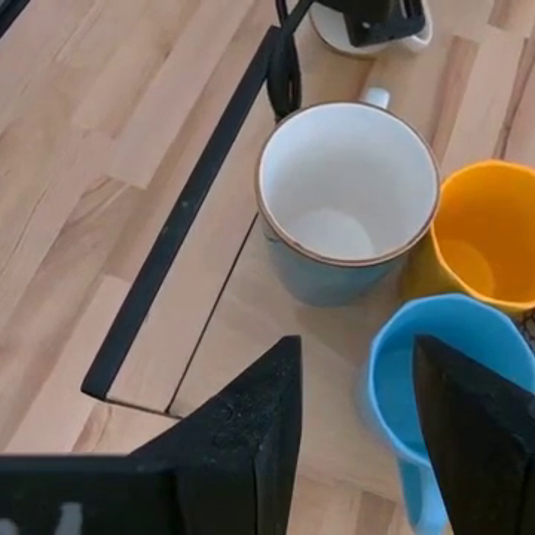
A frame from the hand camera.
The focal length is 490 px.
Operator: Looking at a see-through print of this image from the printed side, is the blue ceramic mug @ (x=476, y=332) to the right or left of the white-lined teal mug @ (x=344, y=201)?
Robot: right
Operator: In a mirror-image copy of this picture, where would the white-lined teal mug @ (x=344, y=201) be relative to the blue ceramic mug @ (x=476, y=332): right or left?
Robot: right
